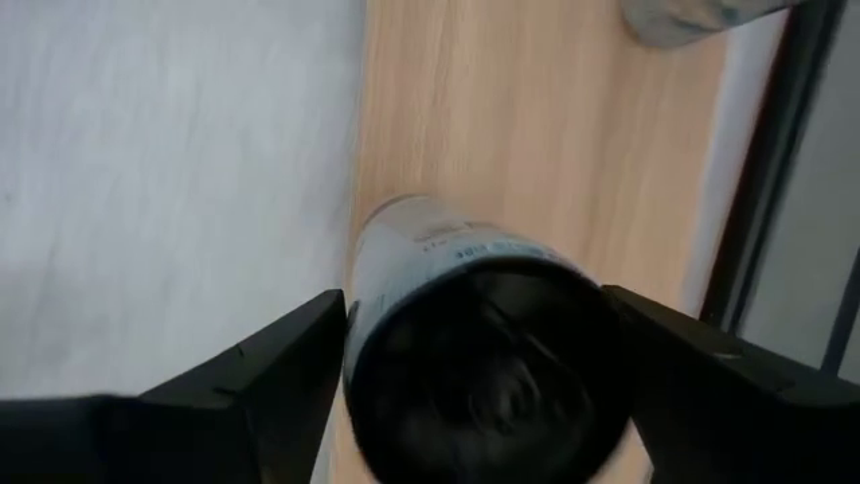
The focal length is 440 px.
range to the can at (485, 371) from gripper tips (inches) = 1.0
